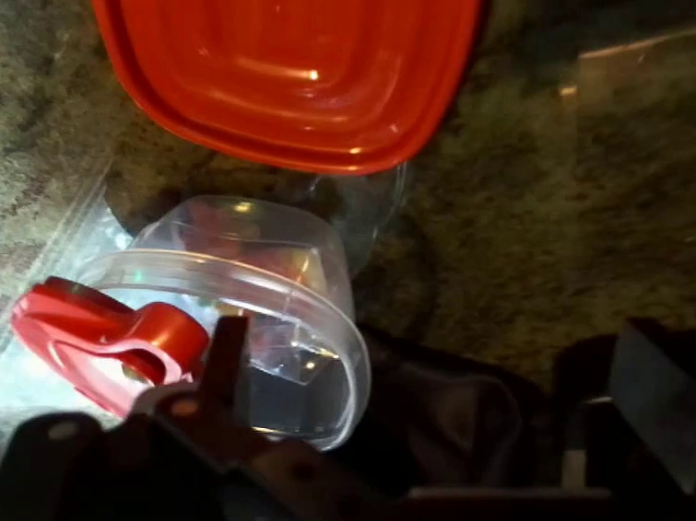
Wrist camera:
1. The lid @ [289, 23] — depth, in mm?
The lid @ [289, 23] sits about 288mm away.
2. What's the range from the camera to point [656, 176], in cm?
I'd say 32.1cm.
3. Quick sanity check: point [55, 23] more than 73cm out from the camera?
no
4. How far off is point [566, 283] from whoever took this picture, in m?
Its depth is about 0.390m.
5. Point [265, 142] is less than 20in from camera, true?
yes
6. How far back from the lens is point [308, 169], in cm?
It's about 33.5cm away.
